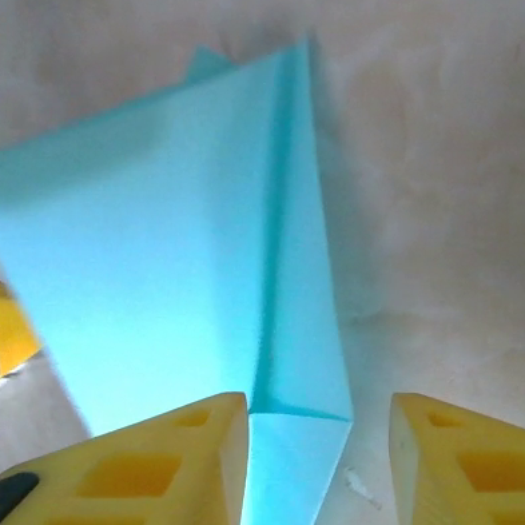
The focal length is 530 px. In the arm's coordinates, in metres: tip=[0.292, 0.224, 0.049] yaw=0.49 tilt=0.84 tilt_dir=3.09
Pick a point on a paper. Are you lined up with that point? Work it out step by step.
Paper: at (217, 187)
Going straight down, the gripper lands at: (436, 366)
Error right in the image ≈ -0.054 m
Error up in the image ≈ 0.041 m
Image right, in the arm's axes = (cos(yaw), sin(yaw)) = (cos(0.49), sin(0.49)) = (0.882, 0.471)
Image up, in the arm's axes = (-sin(yaw), cos(yaw)) = (-0.471, 0.882)
Move = error right × image right + error up × image up = -0.054 × (0.882, 0.471) + 0.041 × (-0.471, 0.882) = (-0.067, 0.011) m
Goal = tip + move = (0.292, 0.224) + (-0.067, 0.011) = (0.225, 0.235) m
Length of the move = √((-0.067)² + 0.011²) = 0.068 m
Lined up (within 0.02 m)? 0.068 ≥ 0.02, so no
